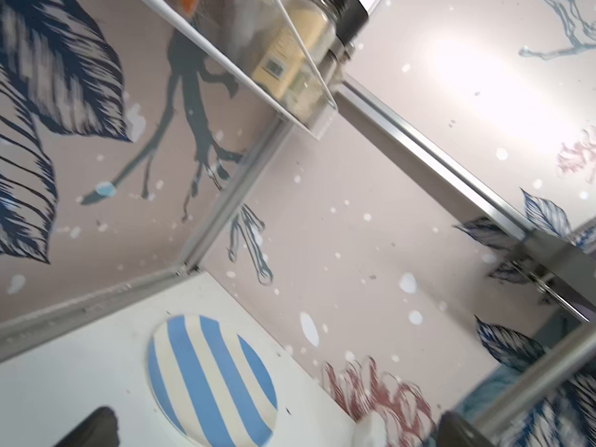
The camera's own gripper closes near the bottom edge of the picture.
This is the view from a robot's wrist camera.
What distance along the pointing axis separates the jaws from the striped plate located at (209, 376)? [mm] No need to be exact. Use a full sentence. In the gripper's forward direction, the gap from the tips to the striped plate located at (209, 376) measures 246 mm.
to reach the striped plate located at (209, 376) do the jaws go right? no
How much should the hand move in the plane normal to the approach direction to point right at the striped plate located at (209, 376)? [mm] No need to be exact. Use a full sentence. To center the striped plate located at (209, 376) on the tool axis, the gripper moves 93 mm to the left and 260 mm down.
